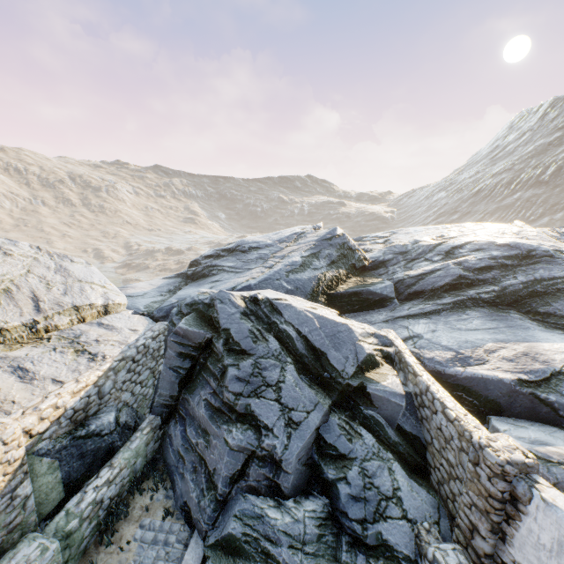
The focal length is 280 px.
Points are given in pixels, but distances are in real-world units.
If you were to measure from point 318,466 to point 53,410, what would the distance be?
19.0 feet

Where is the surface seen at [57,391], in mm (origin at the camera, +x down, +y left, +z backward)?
(2423, 4952, -6227)

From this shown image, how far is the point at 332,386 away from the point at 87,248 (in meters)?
89.6

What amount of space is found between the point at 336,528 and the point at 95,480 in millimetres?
5390

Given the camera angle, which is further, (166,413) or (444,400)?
(166,413)

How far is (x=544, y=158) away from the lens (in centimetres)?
7831

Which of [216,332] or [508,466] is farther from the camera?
[216,332]

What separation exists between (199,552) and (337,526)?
9.45 feet

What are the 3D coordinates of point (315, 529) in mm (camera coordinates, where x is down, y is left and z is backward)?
(4818, -661, -5496)

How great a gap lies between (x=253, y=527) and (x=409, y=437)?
166 inches

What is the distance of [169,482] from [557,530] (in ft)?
25.9

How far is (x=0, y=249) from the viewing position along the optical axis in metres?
12.9

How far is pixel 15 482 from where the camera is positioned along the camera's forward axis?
4.97m

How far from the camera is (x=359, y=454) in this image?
6406mm

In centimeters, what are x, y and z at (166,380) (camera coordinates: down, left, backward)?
(294, 344, -843)

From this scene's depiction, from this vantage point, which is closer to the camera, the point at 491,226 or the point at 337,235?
the point at 337,235

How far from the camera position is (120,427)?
7.67m

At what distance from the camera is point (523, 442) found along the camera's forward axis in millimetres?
6785

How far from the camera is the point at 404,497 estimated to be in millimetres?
6000

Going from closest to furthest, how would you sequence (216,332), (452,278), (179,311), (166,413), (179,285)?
(216,332) < (166,413) < (179,311) < (452,278) < (179,285)

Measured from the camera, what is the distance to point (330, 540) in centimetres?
555

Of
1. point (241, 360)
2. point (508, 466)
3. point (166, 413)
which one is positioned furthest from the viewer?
point (166, 413)

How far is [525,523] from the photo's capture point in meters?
4.32
